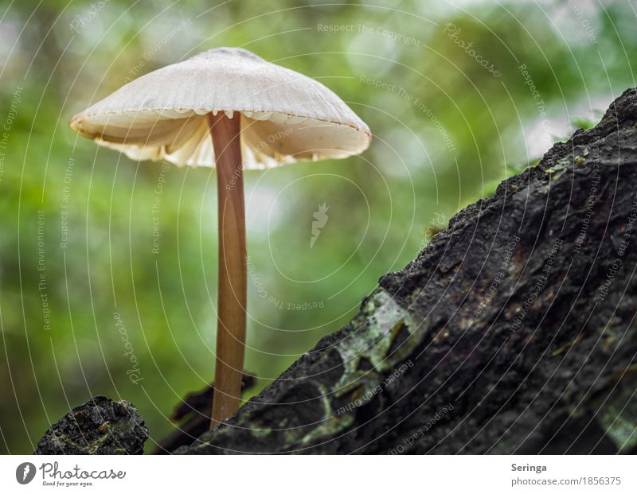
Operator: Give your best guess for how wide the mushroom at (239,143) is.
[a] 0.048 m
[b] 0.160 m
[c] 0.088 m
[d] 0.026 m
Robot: a
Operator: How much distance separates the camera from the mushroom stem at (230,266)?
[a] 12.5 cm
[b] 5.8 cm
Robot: a
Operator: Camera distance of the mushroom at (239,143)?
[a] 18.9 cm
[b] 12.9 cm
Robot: b
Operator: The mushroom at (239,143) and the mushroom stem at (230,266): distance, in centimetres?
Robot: 2.1 cm.
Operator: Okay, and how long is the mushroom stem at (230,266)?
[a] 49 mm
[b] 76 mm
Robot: a
